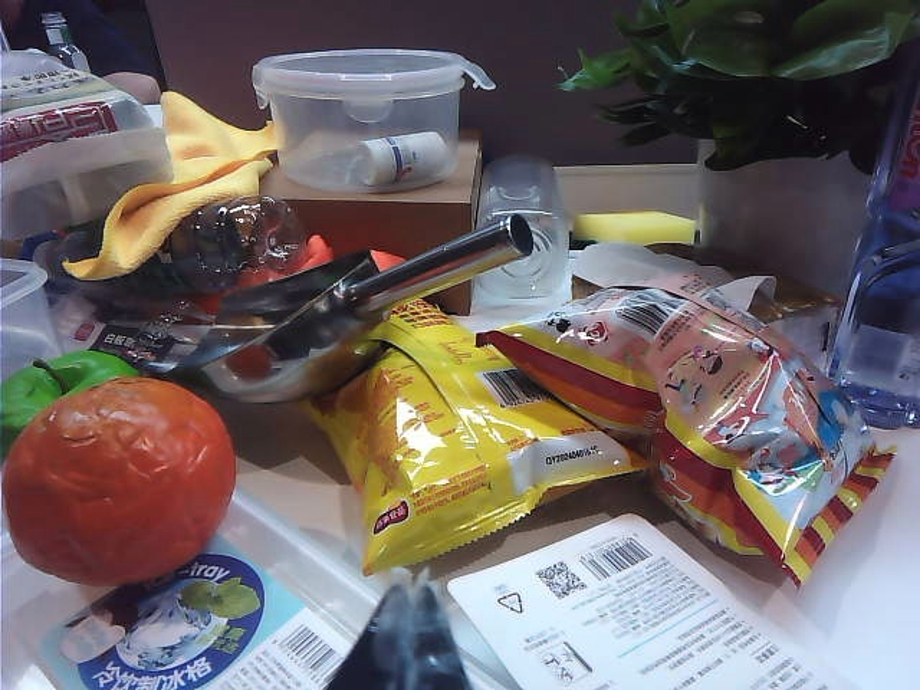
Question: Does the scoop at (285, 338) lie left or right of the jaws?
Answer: left

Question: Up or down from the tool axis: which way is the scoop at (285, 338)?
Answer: down

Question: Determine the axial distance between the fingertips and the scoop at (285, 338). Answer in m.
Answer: 0.199 m

